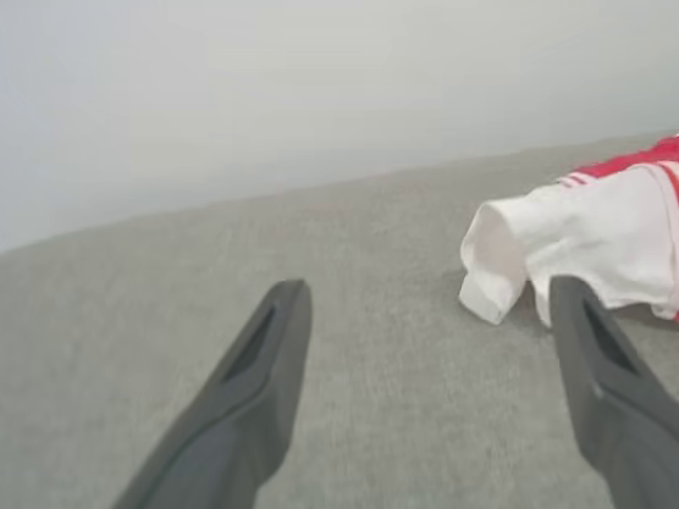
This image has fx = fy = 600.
the spot at pixel column 559, row 56 distance to camera (meters): 0.480
the spot at pixel column 236, row 306 ↔ the spot at pixel column 362, row 116 distance (meters): 0.263
sensor-to-spot at pixel column 647, row 309 distance (meters): 0.235
the spot at pixel column 337, row 370 observed depth (meters): 0.248
straight-line distance the spot at pixel column 337, row 370 to the spot at pixel column 77, row 247 (meters): 0.201
the spot at pixel column 236, row 306 distance to camera (meters): 0.294
nearest pick (the spot at pixel column 77, row 247, the spot at pixel column 362, row 116): spot at pixel column 77, row 247
the spot at pixel column 575, row 316 z-depth (meters): 0.091
